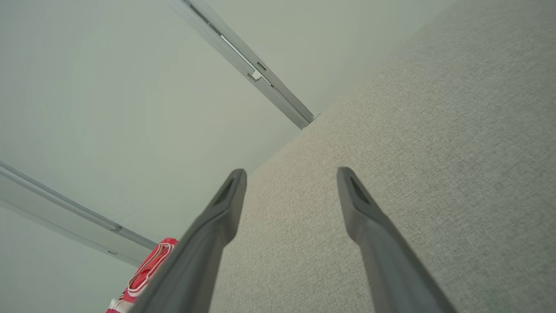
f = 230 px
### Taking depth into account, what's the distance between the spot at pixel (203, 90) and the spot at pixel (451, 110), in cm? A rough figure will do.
66 cm

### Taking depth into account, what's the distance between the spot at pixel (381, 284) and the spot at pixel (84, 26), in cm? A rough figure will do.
89 cm

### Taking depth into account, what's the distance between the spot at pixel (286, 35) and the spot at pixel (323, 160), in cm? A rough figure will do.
47 cm

